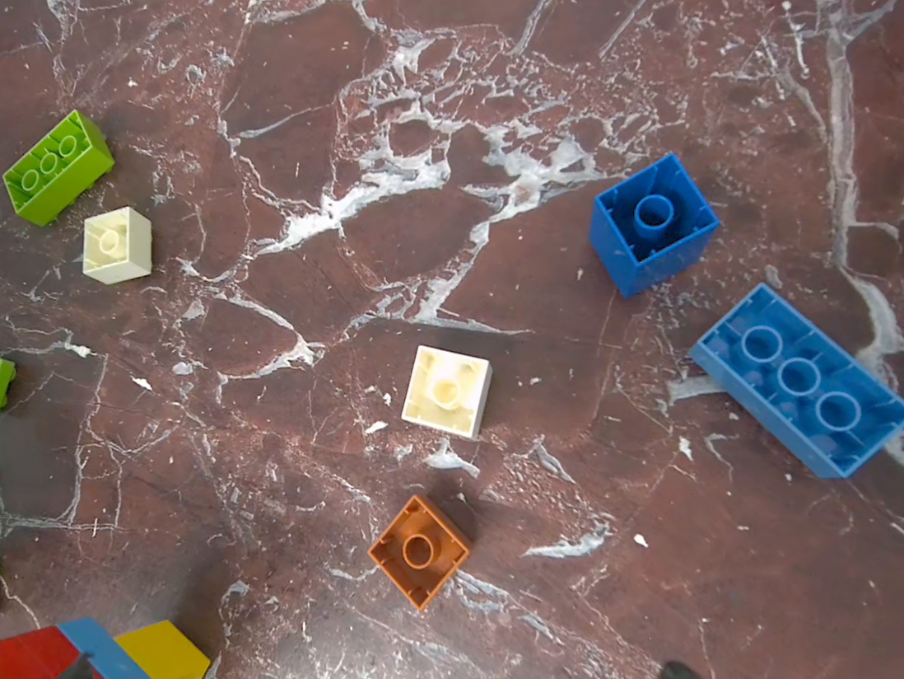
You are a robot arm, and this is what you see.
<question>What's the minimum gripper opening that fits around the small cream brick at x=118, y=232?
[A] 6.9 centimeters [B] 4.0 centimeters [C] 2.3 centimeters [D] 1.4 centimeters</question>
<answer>B</answer>
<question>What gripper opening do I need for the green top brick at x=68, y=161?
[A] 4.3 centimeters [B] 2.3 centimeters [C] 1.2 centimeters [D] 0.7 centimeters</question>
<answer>A</answer>
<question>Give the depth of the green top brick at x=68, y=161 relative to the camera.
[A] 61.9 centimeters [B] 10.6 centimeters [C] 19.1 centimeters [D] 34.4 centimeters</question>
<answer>D</answer>
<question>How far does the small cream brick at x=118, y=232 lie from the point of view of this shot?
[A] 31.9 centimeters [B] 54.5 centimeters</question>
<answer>A</answer>
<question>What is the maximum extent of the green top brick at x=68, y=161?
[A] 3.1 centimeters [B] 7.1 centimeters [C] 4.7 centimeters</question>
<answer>B</answer>
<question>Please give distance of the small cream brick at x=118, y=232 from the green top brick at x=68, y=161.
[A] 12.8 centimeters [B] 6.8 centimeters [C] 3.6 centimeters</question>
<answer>B</answer>
